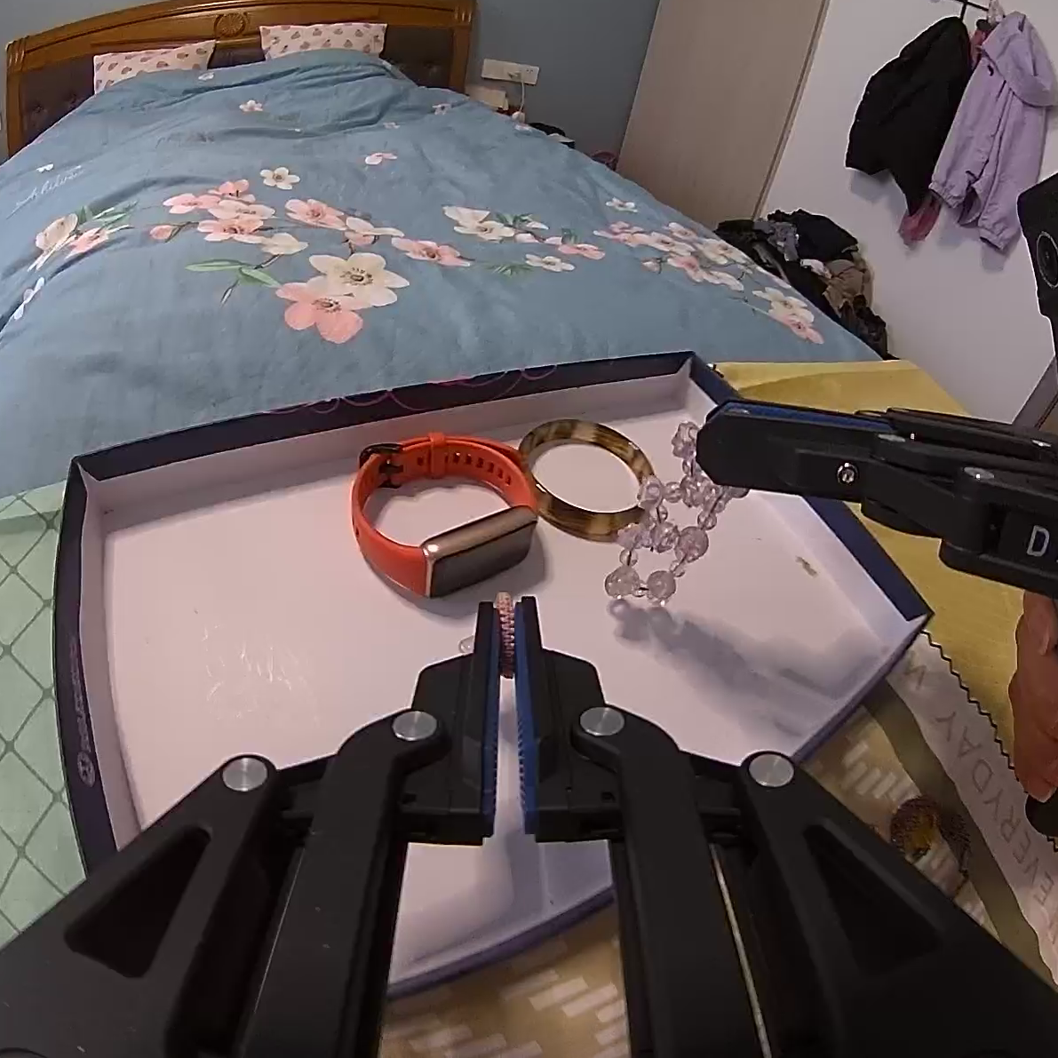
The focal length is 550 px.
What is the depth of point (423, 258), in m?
0.548
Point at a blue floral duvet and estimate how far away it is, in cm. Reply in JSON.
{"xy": [311, 226], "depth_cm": 54.0}
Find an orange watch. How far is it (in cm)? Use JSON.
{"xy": [484, 546], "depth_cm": 17.6}
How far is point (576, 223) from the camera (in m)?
0.792
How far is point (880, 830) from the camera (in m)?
0.135
